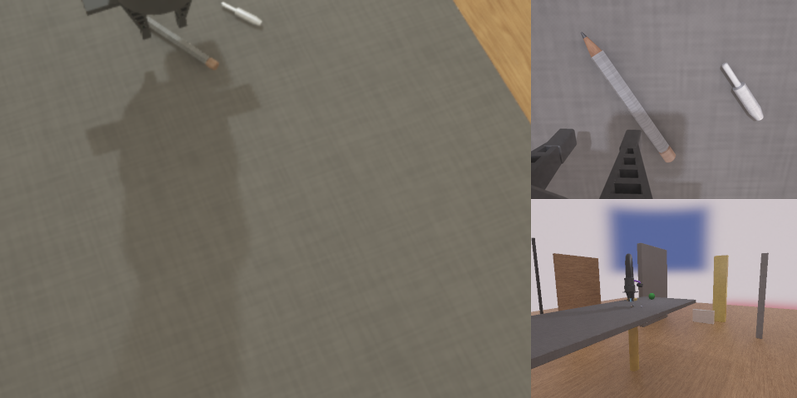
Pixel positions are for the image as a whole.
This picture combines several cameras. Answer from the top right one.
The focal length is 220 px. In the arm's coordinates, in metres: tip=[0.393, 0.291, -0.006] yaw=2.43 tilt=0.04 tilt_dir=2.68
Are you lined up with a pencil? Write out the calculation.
Pencil: at (629, 99)
Where the gripper would land: (614, 110)
Error right in the picture ≈ 0.012 m
Error up in the picture ≈ 0.012 m
Picture right, in the arm's axes = (cos(yaw), sin(yaw)) = (cos(2.43), sin(2.43)) = (-0.757, 0.653)
Picture up, in the arm's axes = (-sin(yaw), cos(yaw)) = (-0.653, -0.757)
Move = error right × picture right + error up × picture up = 0.012 × (-0.757, 0.653) + 0.012 × (-0.653, -0.757) = (-0.017, -0.001) m
New position = tip + move = (0.393, 0.291) + (-0.017, -0.001) = (0.376, 0.290) m
Length of the move = √((-0.017)² + (-0.001)²) = 0.017 m
Lined up (within 0.02 m)? 0.017 < 0.02, so yes
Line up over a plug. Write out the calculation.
Plug: at (744, 94)
Where the gripper would land: (614, 110)
Error right in the picture ≈ 0.085 m
Error up in the picture ≈ 0.015 m
Picture right, in the arm's axes = (cos(yaw), sin(yaw)) = (cos(2.43), sin(2.43)) = (-0.757, 0.653)
Picture up, in the arm's axes = (-sin(yaw), cos(yaw)) = (-0.653, -0.757)
Move = error right × picture right + error up × picture up = 0.085 × (-0.757, 0.653) + 0.015 × (-0.653, -0.757) = (-0.074, 0.044) m
New position = tip + move = (0.393, 0.291) + (-0.074, 0.044) = (0.319, 0.335) m
Length of the move = √((-0.074)² + 0.044²) = 0.086 m
Lined up to begin with (within 0.02 m)? 0.086 ≥ 0.02, so no
